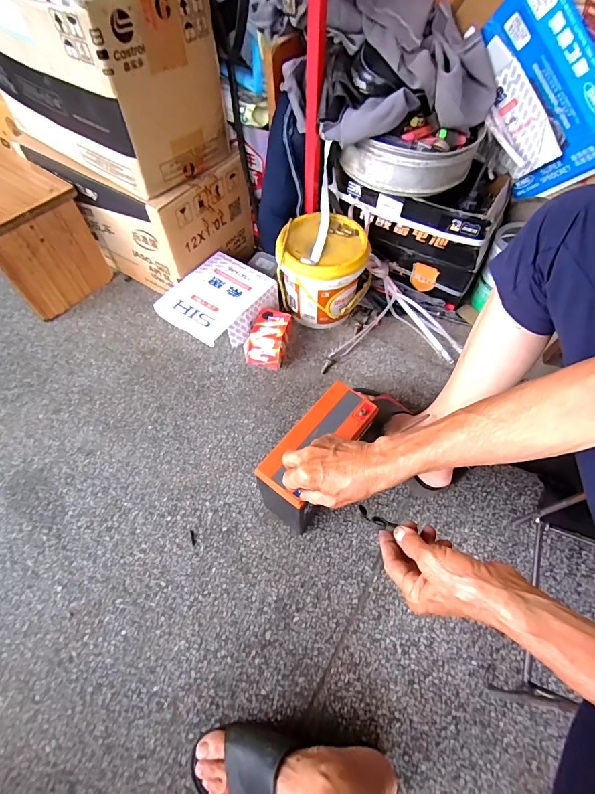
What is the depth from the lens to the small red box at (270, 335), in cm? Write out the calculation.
Edge pixels: (275, 309), (260, 366)
Real size parallel to the image plane ~ 11.9 cm
Size in pixels = sqrt((275 - 260)**2 + (366 - 309)**2) = 59 px
Focal length ~ 390 px
Depth = focal length * real size / size in pixels = 390 * 11.9 / 59 = 78.7 cm
